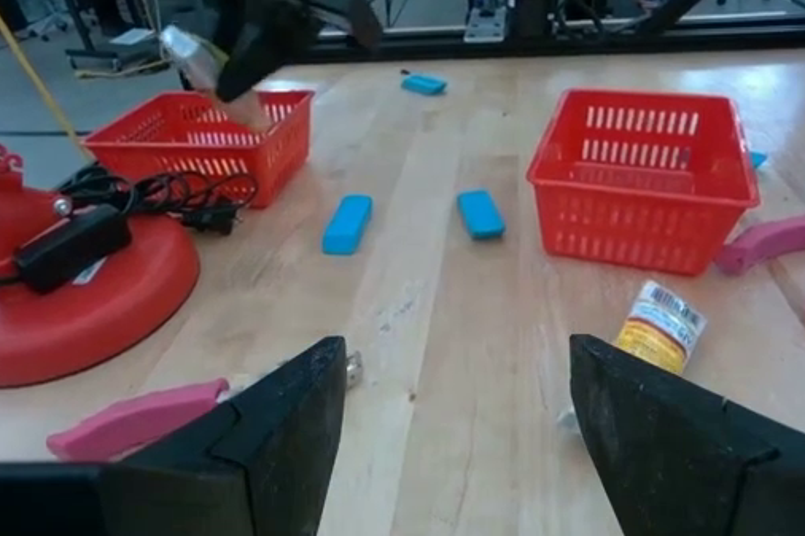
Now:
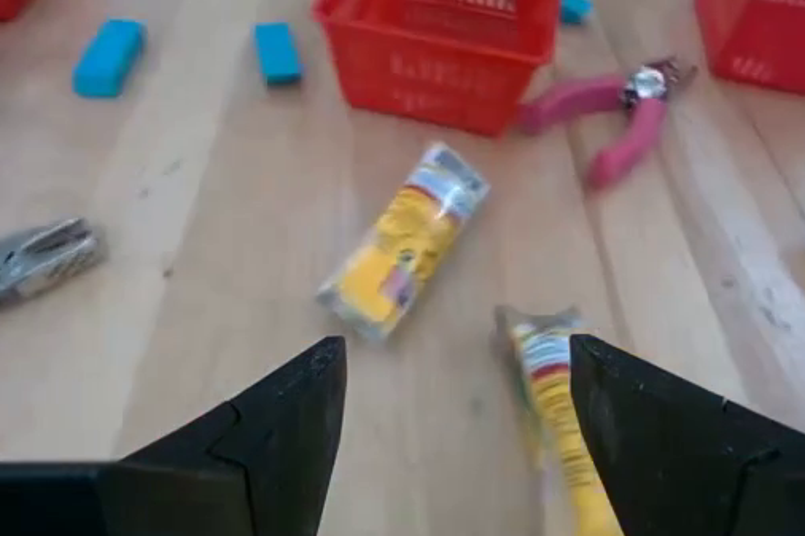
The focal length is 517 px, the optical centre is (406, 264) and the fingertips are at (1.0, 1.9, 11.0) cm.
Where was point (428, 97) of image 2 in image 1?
[629, 243]
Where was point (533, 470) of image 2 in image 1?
out of view
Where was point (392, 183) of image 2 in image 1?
[601, 320]
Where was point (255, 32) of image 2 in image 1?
[458, 198]
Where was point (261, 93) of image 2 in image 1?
[470, 246]
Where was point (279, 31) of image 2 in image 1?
[480, 196]
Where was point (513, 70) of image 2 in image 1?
[715, 214]
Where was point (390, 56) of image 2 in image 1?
[591, 208]
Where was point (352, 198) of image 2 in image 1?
[567, 333]
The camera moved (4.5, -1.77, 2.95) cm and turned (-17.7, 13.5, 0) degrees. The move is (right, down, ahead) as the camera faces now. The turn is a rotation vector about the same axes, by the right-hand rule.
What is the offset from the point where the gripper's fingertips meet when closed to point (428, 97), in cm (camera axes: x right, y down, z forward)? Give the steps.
Same point in image 1: (629, 243)
Lens distortion: small
Corrected for the turn = (629, 243) rotated by (17.7, -13.5, 0) degrees = (504, 82)
Shift in x = 504 − 428 = 76 px
Pixels from centre = 504 − 406 = 98 px
Depth = (focal length × move right − pixels from centre × move ahead) / shift = (517 × 4.5 − 98 × 2.95) / 76 = (2326.5 − 289.1) / 76 = 2037.4 / 76 = 26.8 cm
Right of the camera = (x − centre x) × depth / focal length = (428 − 406) × 26.8 / 517 = 1.1 cm
Down from the camera = (y − centre y) × depth / focal length = (97 − 264) × 26.8 / 517 = -8.7 cm
From the fingertips = (right, down, depth) − fingertips = (1.1, -8.7, 26.8) − (1.0, 1.9, 11.0) = (0.1, -10.6, 15.8) cm
Between the fingers? no
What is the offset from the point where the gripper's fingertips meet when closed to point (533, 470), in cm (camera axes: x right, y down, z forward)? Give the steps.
Same point in image 1: out of view, so can't triangulate
Estimated depth ≈ 18.2 cm
Right of the camera = (x − centre x) × depth / focal length = (533 − 406) × 18.2 / 517 = 4.5 cm
Down from the camera = (y − centre y) × depth / focal length = (470 − 264) × 18.2 / 517 = 7.3 cm
From the fingertips = (right, down, depth) − fingertips = (4.5, 7.3, 18.2) − (1.0, 1.9, 11.0) = (3.5, 5.4, 7.2) cm
Between the fingers? no
